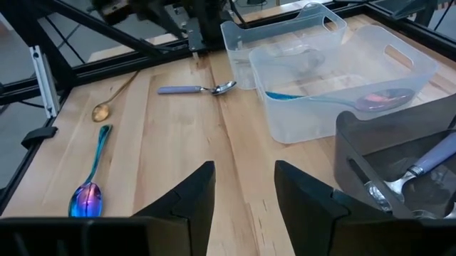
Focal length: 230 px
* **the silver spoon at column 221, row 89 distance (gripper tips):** 32.2 cm
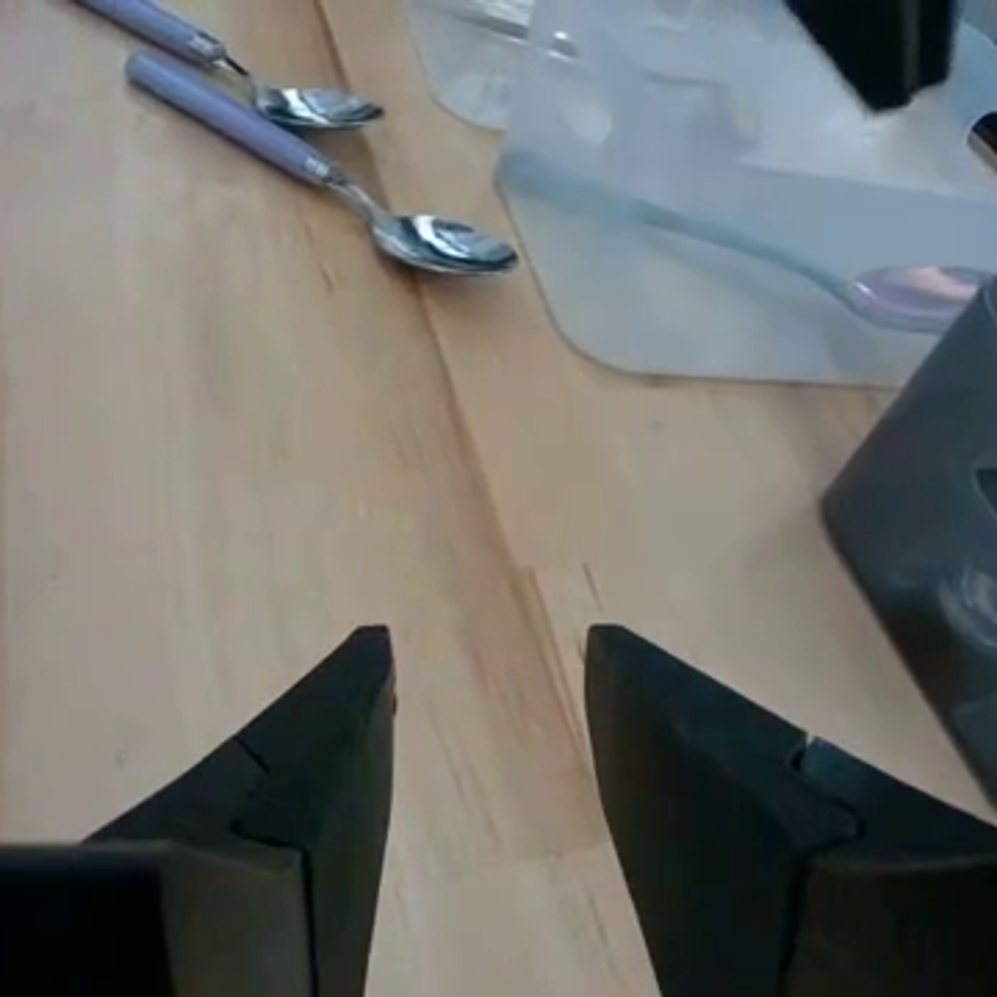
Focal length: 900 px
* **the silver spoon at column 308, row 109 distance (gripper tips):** 27.2 cm
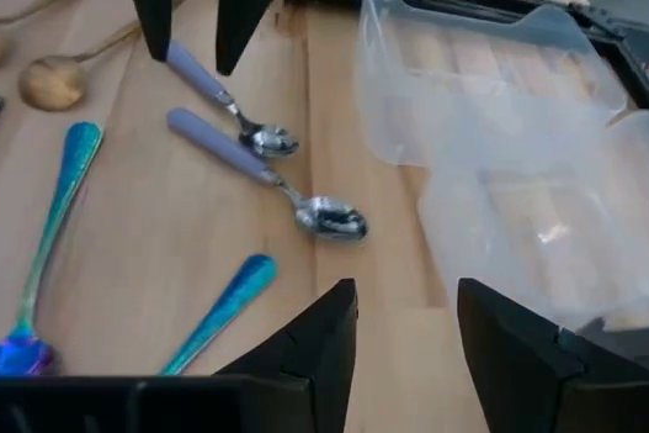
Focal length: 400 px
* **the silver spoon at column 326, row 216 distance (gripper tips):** 15.7 cm
